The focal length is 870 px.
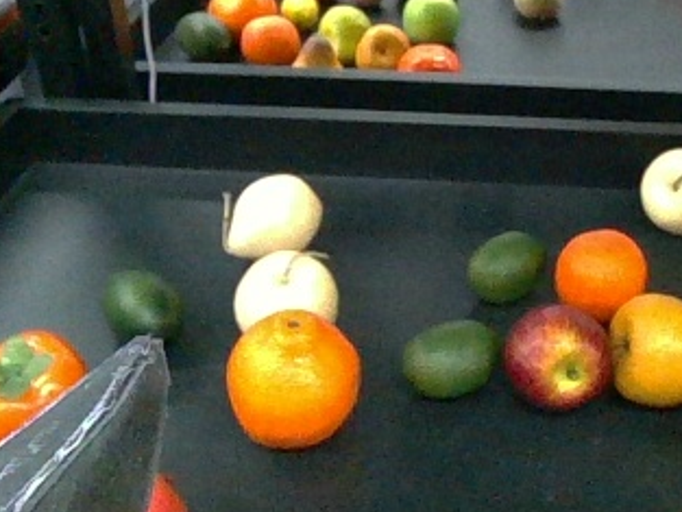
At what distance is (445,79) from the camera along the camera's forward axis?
1.072 m

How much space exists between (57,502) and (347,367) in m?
0.578

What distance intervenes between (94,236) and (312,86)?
0.336 m

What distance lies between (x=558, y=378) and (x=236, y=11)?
0.941 metres

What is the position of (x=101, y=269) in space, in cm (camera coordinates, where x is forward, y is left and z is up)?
(87.4, 22.9, -1.1)

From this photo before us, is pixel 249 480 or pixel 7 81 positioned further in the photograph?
pixel 7 81

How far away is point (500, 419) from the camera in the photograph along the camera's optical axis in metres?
0.681

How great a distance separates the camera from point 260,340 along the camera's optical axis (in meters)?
0.652

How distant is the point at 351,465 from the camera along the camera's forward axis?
65.8cm

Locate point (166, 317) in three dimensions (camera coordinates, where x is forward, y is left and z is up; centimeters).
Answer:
(74.7, 14.2, -4.9)

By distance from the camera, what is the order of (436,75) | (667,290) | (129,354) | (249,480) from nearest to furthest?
(129,354), (249,480), (667,290), (436,75)

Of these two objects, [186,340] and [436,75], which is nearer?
[186,340]

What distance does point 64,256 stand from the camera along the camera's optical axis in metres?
0.895

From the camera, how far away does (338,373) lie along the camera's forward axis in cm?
64.6

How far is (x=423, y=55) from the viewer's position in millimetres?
1190

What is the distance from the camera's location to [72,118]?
1015 mm

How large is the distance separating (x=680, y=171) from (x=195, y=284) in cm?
49.9

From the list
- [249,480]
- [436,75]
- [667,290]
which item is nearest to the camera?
[249,480]

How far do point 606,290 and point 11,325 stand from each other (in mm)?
524

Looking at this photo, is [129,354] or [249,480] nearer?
[129,354]

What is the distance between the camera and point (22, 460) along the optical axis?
0.271ft

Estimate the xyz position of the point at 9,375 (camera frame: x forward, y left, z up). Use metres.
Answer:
(0.650, 0.231, -0.083)

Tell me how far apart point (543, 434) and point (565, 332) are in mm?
79
